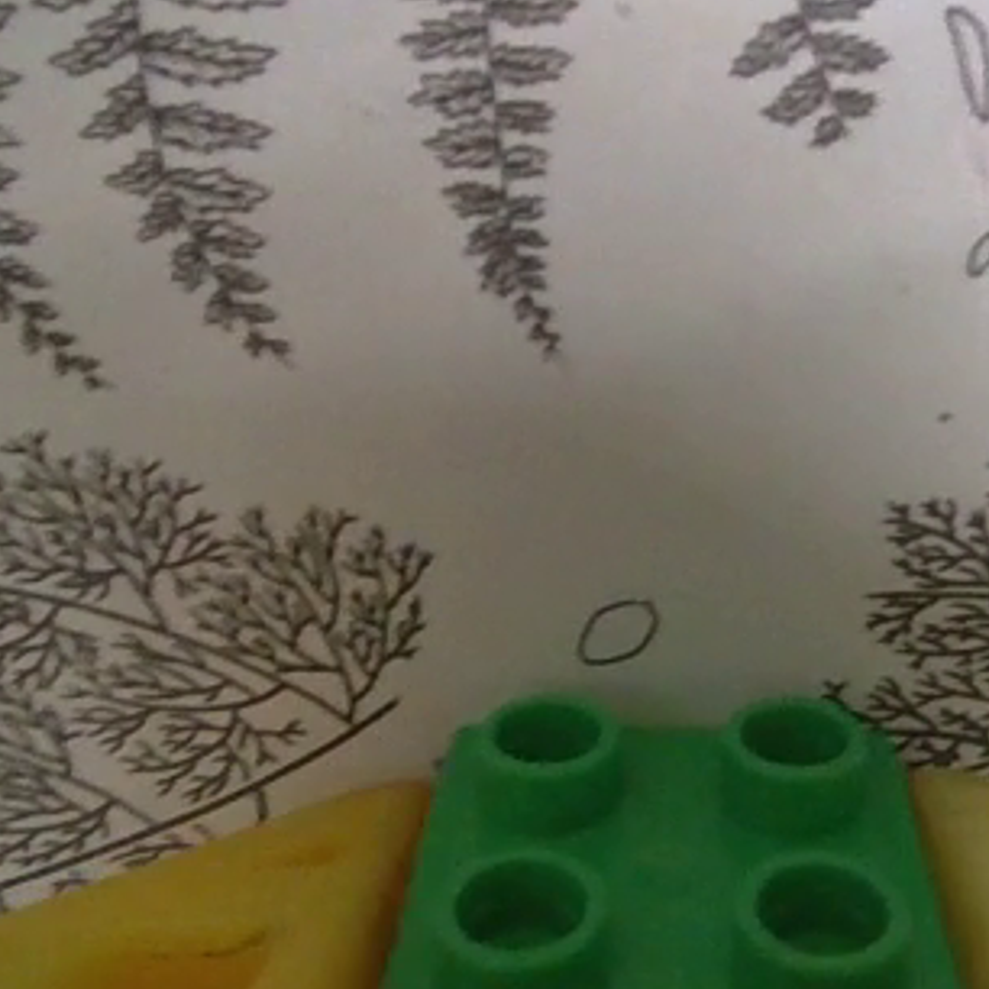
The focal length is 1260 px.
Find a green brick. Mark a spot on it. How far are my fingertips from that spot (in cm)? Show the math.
Where the fingertips would meet: pixel (671, 837), depth ≈ 9.4 cm
Green brick: pixel (680, 942), depth ≈ 7.4 cm
Ahead = object depth − fingertip depth = 7.4 − 9.4 = -2.0 cm
Right of the fingertips ≈ 0.0 cm
Down from the fingertips ≈ -0.1 cm
Distance = √(ahead² + right² + down²) = √((-2.0)² + 0.0² + (-0.1)²) = 2.0 cm
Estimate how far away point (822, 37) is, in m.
0.076
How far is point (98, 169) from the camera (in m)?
0.079
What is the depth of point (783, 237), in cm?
8.0
